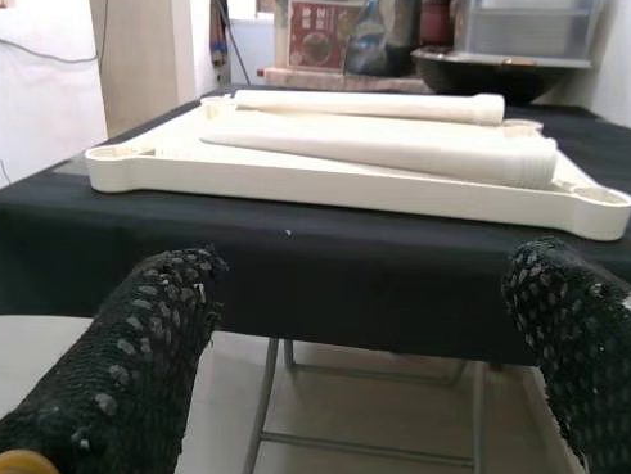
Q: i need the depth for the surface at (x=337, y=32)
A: around 145.7 centimetres
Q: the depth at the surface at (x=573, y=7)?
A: around 101.6 centimetres
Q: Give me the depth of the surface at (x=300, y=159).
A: around 49.2 centimetres
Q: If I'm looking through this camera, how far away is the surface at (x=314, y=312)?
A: around 43.6 centimetres
